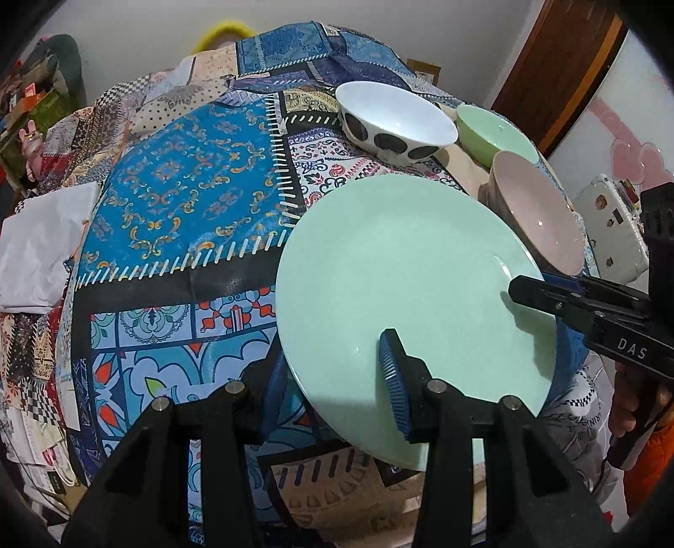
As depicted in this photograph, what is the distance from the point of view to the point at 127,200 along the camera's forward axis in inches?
7.27

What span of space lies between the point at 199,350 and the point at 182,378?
24 mm

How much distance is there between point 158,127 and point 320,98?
1.179 ft

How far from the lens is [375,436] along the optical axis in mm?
97

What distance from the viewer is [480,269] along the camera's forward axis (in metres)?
0.155

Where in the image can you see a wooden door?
(560,63)

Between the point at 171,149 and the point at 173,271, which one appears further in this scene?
the point at 171,149

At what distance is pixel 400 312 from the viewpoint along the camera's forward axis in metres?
0.134

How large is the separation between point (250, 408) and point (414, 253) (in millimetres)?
122

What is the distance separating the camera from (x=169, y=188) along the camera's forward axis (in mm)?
204

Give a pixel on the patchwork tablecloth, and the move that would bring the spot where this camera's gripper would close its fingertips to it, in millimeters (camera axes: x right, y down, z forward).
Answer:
(181,197), offset (-144, -104, 70)

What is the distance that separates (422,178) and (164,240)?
20.5 cm

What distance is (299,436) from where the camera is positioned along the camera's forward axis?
12.7 centimetres

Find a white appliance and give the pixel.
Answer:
[610,227]

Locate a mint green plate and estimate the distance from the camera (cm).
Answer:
(404, 269), 14.5 cm

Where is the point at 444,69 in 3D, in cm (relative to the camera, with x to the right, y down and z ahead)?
(79.6, -152.3, 137.4)

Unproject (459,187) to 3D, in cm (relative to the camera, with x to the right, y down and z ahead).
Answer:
(12.6, -8.8, 23.7)

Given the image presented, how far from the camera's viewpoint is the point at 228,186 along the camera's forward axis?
0.214 m

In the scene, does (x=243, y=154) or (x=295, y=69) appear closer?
(x=243, y=154)

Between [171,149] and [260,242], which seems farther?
[171,149]

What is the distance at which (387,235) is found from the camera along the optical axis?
0.151 meters
